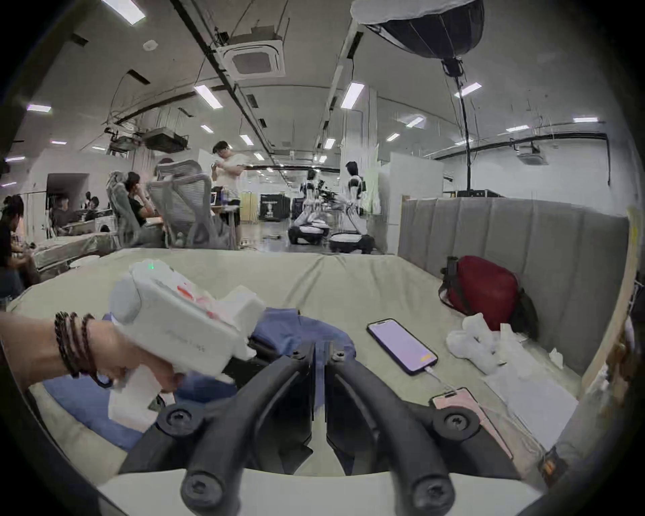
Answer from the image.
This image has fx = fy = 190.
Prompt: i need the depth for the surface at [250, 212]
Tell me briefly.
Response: Depth: 6.98 m.

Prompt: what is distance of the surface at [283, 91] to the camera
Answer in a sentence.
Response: I'd say 4.65 m.

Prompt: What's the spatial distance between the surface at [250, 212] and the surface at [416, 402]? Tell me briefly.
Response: About 7.66 m apart.

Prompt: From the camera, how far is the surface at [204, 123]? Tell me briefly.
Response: Approximately 5.13 m.

